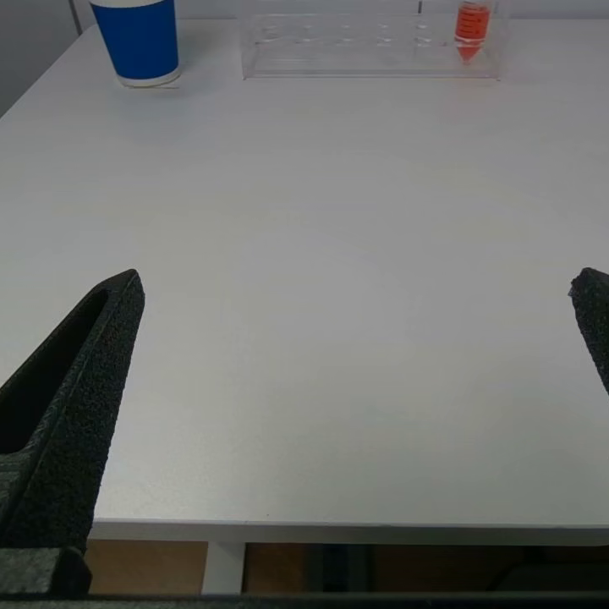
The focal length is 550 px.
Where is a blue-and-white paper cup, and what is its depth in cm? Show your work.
Position in the image: (148, 47)
Endpoints: (106, 44), (176, 39)
Apparent size = √((176 - 106)² + (44 - 39)²) = 70 px
True size ≈ 6.1 cm
Depth = focal length × true size / apparent size = 550 × 6.1 / 70 = 47.9 cm
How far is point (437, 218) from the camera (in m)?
0.35
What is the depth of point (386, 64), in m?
0.53
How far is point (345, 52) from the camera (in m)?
0.56
